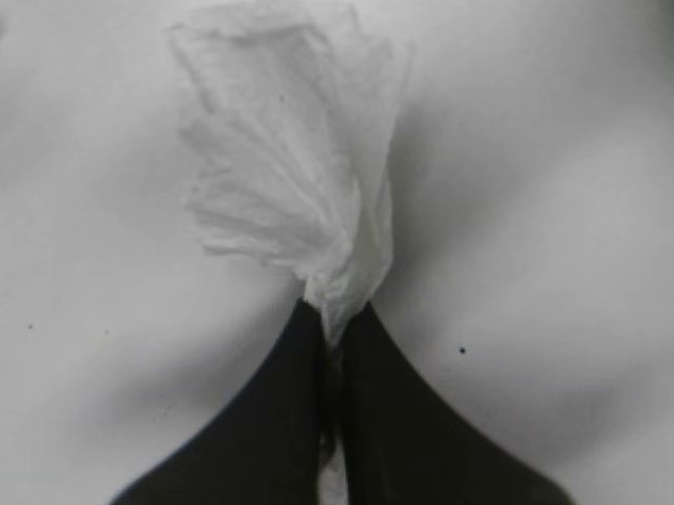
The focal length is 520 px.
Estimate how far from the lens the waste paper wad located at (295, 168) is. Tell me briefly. That's 4.3 inches.
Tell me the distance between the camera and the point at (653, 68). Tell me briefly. 4.1 inches or so.
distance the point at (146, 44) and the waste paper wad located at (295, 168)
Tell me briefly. roughly 1.6 inches
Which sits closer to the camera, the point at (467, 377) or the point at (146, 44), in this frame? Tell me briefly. The point at (146, 44), I think.
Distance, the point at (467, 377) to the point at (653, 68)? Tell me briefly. Best guess: 3.2 inches.
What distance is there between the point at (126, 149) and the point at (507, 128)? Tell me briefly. Around 3.3 inches.
